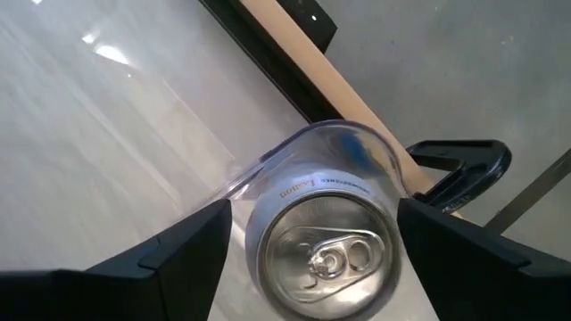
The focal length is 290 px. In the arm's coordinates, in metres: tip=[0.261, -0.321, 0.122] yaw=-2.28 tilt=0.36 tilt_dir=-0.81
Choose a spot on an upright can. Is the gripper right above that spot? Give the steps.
Upright can: pixel (323, 251)
Spot straight below the gripper: (319, 209)
Error right in the picture ≈ -0.002 m
Error up in the picture ≈ -0.011 m
Picture right, in the arm's axes = (cos(yaw), sin(yaw)) = (cos(-2.28), sin(-2.28)) = (-0.651, -0.759)
Picture up, in the arm's axes = (-sin(yaw), cos(yaw)) = (0.759, -0.651)
Move = error right × picture right + error up × picture up = -0.002 × (-0.651, -0.759) + (-0.011) × (0.759, -0.651) = (-0.007, 0.009) m
New position = tip + move = (0.261, -0.321) + (-0.007, 0.009) = (0.254, -0.312) m
Distance to move = √((-0.007)² + 0.009²) = 0.011 m
Lined up (within 0.02 m)? 0.011 < 0.02, so yes
